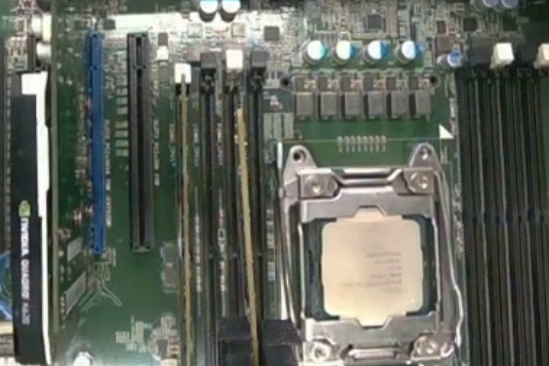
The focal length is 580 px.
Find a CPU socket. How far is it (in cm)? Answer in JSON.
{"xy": [374, 269], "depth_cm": 23.9}
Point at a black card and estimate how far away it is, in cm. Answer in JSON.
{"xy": [29, 220], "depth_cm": 17.1}
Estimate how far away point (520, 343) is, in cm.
24.6
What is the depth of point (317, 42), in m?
0.244
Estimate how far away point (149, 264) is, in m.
0.240
